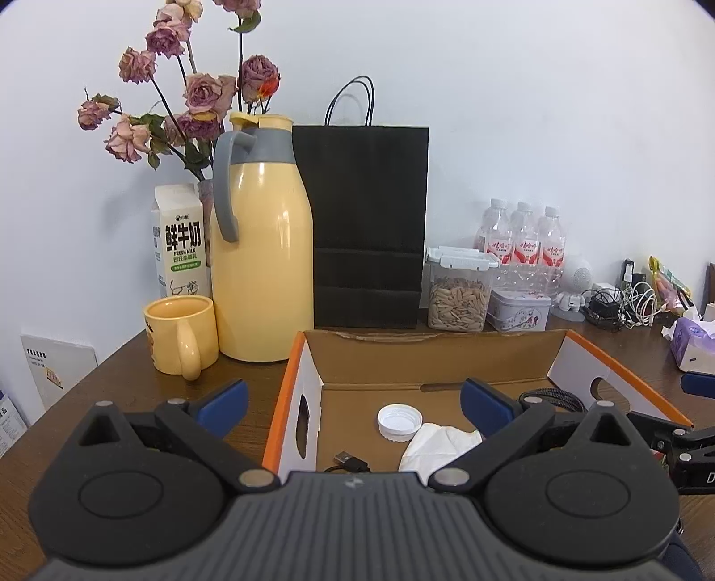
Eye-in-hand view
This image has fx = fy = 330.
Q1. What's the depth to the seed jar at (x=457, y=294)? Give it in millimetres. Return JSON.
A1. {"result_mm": 515}

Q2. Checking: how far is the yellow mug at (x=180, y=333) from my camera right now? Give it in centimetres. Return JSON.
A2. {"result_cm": 32.9}

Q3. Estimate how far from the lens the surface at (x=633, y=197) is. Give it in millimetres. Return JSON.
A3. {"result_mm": 578}

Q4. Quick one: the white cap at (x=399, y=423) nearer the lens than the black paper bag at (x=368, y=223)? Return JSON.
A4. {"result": true}

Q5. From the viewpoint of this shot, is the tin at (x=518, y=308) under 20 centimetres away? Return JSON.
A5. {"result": false}

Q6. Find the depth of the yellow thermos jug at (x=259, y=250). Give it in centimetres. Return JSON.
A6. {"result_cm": 37.2}

